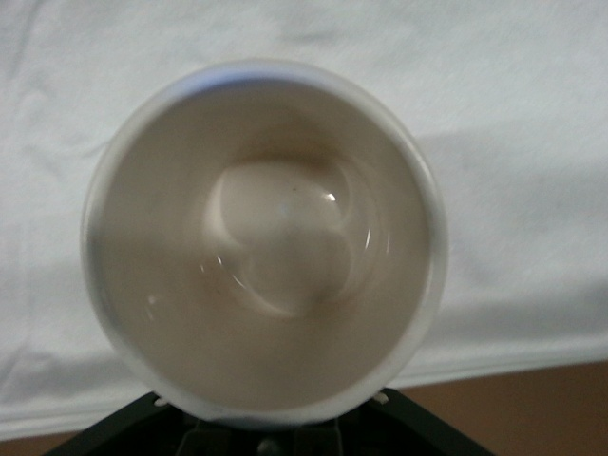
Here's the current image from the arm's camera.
Which is the far one, the surface at (x=526, y=238) or the mug @ (x=266, y=247)? Use a full sentence.
Between the surface at (x=526, y=238) and the mug @ (x=266, y=247), the greater distance from the camera belongs to the surface at (x=526, y=238).

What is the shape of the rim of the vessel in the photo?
The rim is circular.

The surface at (x=39, y=210) is how far from the camera? Use a full sentence.
The depth at the surface at (x=39, y=210) is 23.0 centimeters.

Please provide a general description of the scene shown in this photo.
The photo shows the inside of a pale, glossy vessel, viewed from its open end against a white cloth. Part of a dark gripper is visible at the bottom edge, and a brown surface appears beyond the edge of the cloth.

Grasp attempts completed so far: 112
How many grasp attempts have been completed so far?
112 grasp attempts

Can you estimate how far the mug @ (x=266, y=247) is from the surface at (x=72, y=75)? Use a full sentence.
The straight-line distance between the surface at (x=72, y=75) and the mug @ (x=266, y=247) is 16.8 centimeters.

